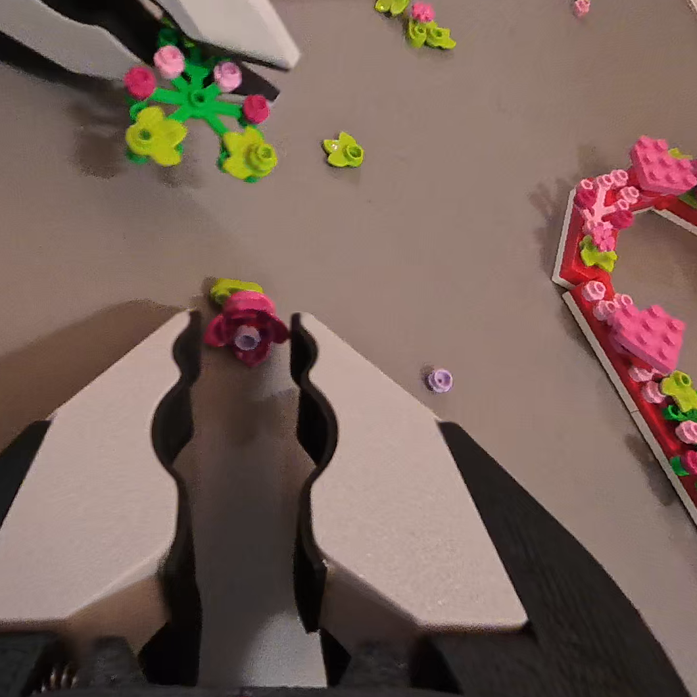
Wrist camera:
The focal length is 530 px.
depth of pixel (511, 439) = 19 cm
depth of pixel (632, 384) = 21 cm
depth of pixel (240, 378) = 15 cm
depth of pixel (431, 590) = 7 cm
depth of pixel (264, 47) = 14 cm
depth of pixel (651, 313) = 21 cm
